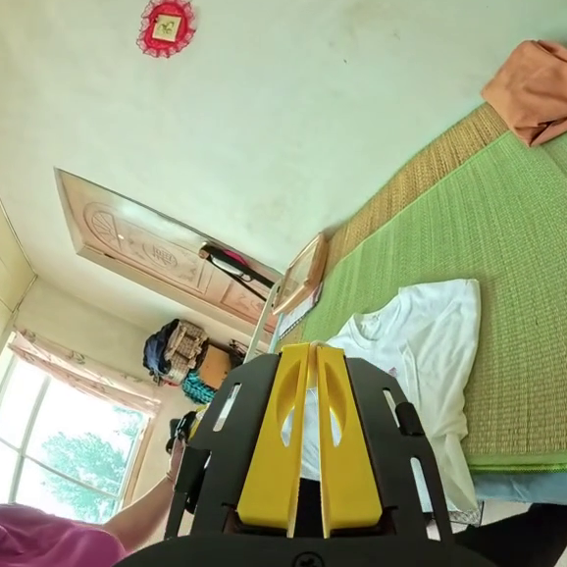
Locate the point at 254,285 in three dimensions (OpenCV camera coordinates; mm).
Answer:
(-179, 11, 1726)

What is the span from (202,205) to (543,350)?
1496 mm

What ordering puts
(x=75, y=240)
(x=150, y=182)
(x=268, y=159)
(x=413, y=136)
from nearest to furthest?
1. (x=413, y=136)
2. (x=268, y=159)
3. (x=150, y=182)
4. (x=75, y=240)

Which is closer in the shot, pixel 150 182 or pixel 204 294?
pixel 150 182

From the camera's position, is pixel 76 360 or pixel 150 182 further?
pixel 76 360

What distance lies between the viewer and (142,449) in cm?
240.0

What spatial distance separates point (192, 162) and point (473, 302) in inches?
49.56

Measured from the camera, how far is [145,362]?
8.213ft

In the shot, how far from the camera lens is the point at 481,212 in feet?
1.627

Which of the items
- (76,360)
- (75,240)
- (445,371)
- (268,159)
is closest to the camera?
(445,371)

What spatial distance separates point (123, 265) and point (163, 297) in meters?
0.468

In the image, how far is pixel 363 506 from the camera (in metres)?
0.048

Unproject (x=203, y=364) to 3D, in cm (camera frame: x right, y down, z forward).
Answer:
(-77.7, 73.9, 249.9)

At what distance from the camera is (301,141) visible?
1026 mm

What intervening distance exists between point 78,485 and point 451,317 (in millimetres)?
3777

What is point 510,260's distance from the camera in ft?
1.217

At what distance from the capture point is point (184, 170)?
4.173ft

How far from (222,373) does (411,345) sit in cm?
238.8

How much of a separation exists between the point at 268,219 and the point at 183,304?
4.288 ft

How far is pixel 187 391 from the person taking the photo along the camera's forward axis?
269.8cm

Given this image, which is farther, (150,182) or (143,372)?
(143,372)

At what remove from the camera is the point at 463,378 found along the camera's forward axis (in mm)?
324

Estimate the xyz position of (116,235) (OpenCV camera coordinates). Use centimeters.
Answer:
(-125.5, -41.7, 191.8)
